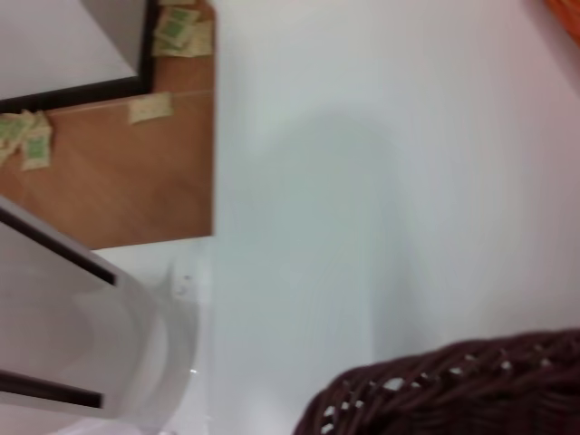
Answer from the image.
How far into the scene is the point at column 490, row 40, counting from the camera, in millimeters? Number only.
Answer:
329
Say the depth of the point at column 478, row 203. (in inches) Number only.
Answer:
11.5
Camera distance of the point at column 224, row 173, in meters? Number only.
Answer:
0.335
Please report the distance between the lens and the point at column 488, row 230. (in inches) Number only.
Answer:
11.2
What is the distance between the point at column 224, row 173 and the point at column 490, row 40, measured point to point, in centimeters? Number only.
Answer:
17.8
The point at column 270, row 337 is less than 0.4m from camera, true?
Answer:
yep
